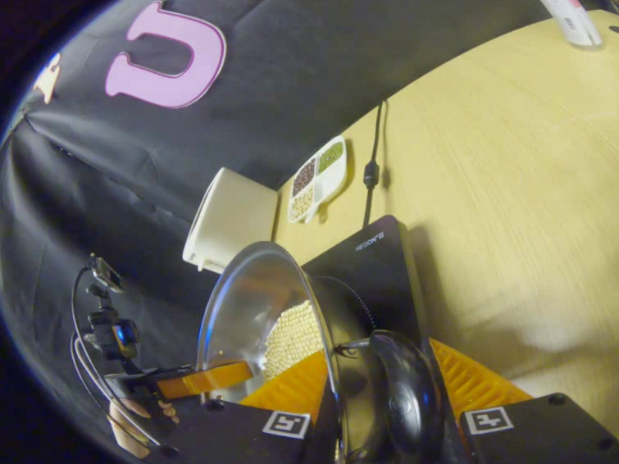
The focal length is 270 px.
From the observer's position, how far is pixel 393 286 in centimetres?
17.9

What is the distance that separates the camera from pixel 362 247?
0.23m

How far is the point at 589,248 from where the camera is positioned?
9.8 cm

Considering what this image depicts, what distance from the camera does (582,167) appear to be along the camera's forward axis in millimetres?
113

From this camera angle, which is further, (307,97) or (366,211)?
(307,97)

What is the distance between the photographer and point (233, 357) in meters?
0.28

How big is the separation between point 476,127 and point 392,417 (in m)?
0.30

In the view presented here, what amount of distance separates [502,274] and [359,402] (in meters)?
0.14

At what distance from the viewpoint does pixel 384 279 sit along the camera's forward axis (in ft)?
0.62

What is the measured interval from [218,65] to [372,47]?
298 millimetres

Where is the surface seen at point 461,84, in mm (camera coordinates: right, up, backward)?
(201, 251, -280)

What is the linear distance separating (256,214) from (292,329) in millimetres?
367

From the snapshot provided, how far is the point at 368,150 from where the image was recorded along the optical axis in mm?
387

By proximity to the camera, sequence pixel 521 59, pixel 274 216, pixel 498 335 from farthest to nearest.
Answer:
pixel 274 216 > pixel 521 59 > pixel 498 335

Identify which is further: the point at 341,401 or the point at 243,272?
the point at 243,272

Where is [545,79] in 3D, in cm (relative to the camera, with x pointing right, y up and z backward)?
(25.0, 21.1, -15.9)

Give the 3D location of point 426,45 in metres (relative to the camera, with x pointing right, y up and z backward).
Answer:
(0.175, 0.387, -0.324)

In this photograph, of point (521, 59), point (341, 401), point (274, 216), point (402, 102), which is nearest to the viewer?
point (341, 401)

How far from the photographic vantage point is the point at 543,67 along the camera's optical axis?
165 millimetres

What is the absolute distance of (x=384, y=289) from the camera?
0.608ft

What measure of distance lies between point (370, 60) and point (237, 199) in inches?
15.93

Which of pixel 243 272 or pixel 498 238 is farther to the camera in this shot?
pixel 243 272

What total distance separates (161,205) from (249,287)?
613 millimetres
